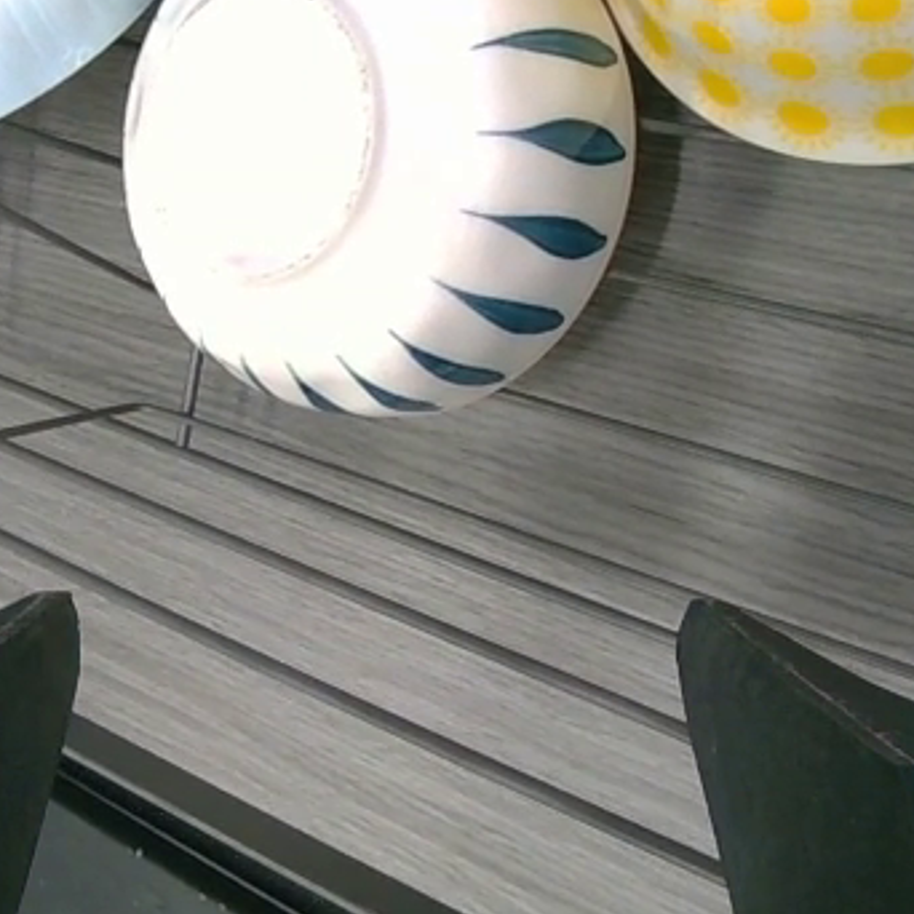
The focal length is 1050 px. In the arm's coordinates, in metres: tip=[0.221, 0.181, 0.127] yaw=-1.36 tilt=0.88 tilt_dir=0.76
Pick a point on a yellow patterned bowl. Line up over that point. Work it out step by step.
Yellow patterned bowl: at (869, 12)
Spot straight below the gripper: (638, 506)
Offset right in the picture ≈ 0.054 m
Offset up in the picture ≈ 0.086 m
Picture right, in the arm's axes = (cos(yaw), sin(yaw)) = (cos(-1.36), sin(-1.36)) = (0.209, -0.978)
Picture up, in the arm's axes = (-sin(yaw), cos(yaw)) = (0.978, 0.209)
Move = offset right × picture right + offset up × picture up = 0.054 × (0.209, -0.978) + 0.086 × (0.978, 0.209) = (0.095, -0.035) m
Target = tip + move = (0.221, 0.181) + (0.095, -0.035) = (0.316, 0.146) m
Length of the move = √(0.095² + (-0.035)²) = 0.101 m
Lined up to begin with (within 0.02 m)? 0.101 ≥ 0.02, so no
